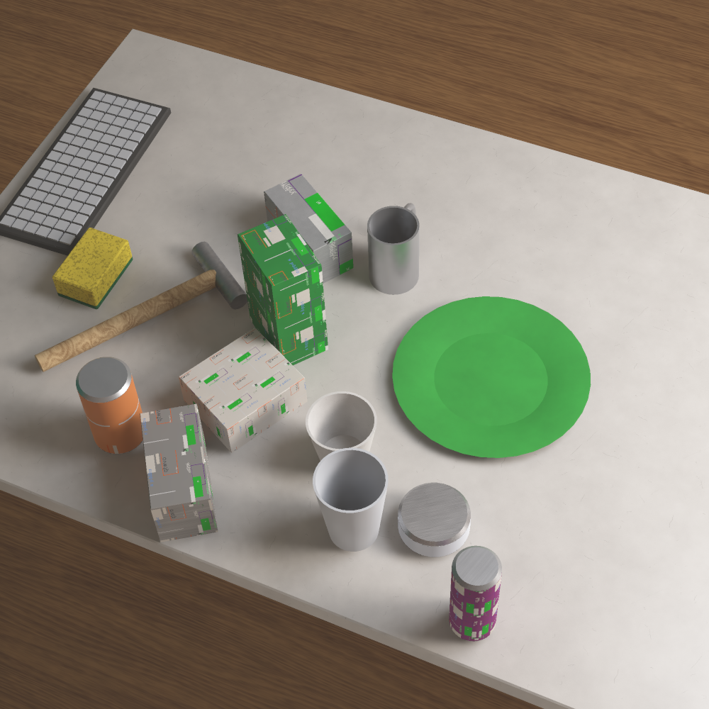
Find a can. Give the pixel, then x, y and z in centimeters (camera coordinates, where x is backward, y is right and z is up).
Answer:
[474,593], at (-143.3, 12.6, -25.0)

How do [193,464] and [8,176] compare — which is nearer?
[193,464]

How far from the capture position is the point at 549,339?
1765 millimetres

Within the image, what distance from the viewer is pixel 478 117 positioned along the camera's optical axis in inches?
126.51

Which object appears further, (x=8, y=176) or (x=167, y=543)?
(x=8, y=176)

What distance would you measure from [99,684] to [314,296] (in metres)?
1.060

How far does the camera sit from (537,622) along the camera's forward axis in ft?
5.068

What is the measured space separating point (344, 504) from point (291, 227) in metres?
0.344

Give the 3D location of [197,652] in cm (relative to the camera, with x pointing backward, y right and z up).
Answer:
(-244.2, -28.0, -53.2)

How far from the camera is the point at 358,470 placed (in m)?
1.580

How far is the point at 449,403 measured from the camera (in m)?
1.720

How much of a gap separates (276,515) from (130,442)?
20.5 centimetres

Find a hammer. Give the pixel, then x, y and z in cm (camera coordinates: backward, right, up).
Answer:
(152, 308), at (-180.1, -26.6, 6.0)

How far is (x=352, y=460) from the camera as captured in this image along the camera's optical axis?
156.8 cm

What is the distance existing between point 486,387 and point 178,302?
424mm

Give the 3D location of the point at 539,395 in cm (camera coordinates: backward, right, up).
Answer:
(-172.2, 23.3, -5.1)

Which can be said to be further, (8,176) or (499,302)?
(8,176)

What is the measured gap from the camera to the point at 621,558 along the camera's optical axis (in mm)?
1589

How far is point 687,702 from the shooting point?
148.5cm
